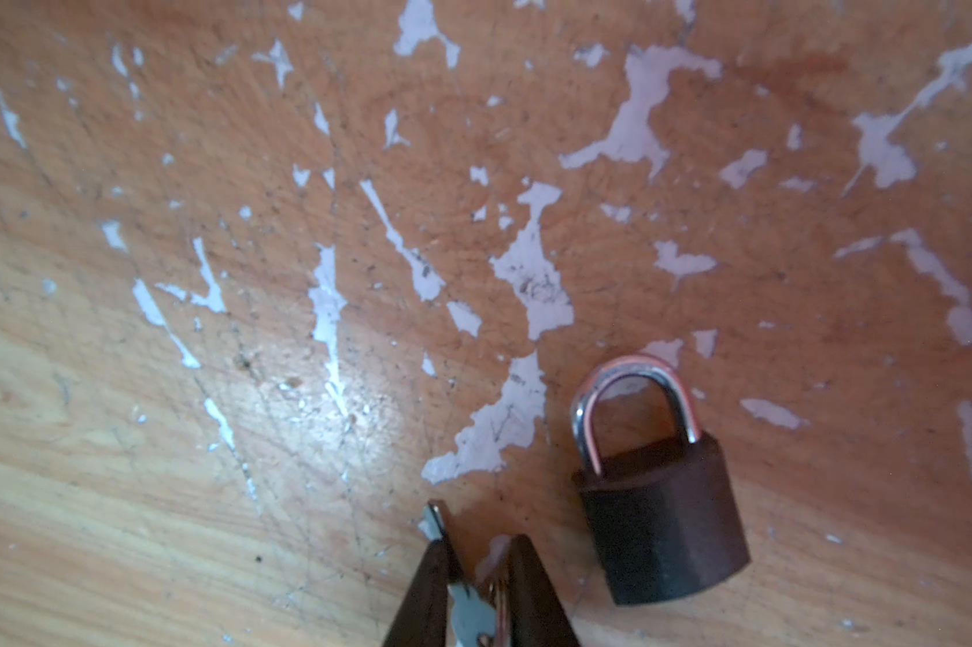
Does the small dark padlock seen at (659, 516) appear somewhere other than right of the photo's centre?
no
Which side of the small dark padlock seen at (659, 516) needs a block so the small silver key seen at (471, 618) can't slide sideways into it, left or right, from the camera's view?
left
